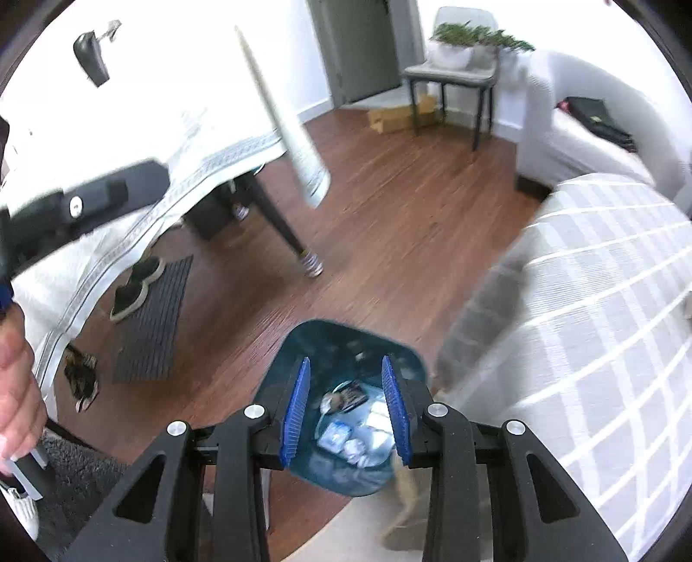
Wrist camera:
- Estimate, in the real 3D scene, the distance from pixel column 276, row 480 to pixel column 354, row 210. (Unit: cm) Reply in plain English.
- The actual distance between pixel column 276, row 480 and pixel column 354, row 210 is close to 91.7 centimetres.
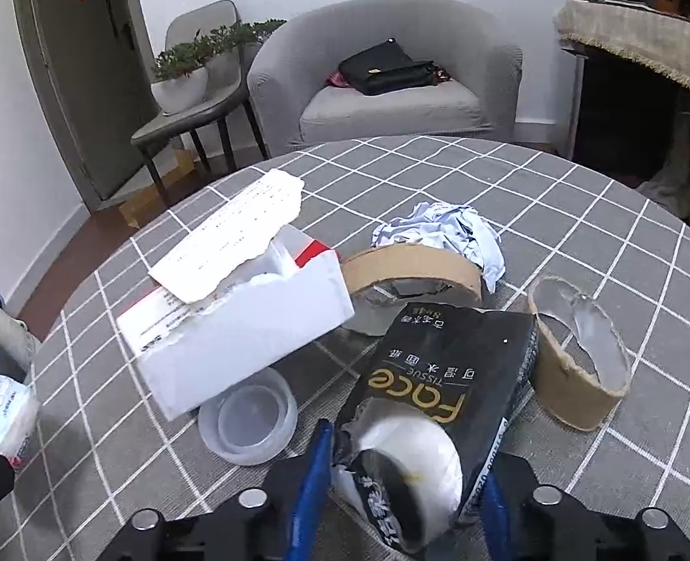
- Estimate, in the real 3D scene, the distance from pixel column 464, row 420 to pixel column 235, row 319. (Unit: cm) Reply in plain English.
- The actual distance between pixel column 464, row 420 and pixel column 235, row 319 is close to 7.3 centimetres.
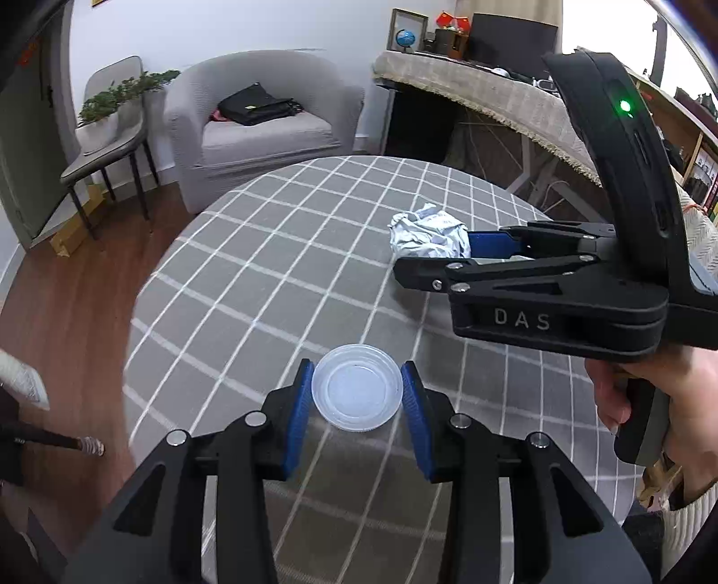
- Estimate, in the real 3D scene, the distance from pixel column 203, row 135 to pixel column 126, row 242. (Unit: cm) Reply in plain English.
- The actual distance between pixel column 203, row 135 and pixel column 126, row 242 is close to 59.7 centimetres.
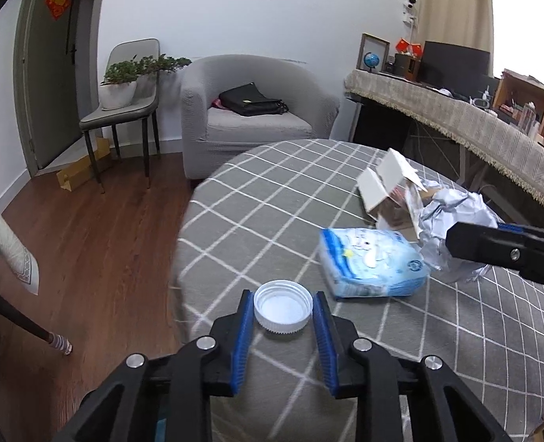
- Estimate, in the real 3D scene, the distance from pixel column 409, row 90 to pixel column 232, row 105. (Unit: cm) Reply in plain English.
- The actual distance between pixel column 409, row 90 and pixel column 232, row 105 is close to 92.3 centimetres.
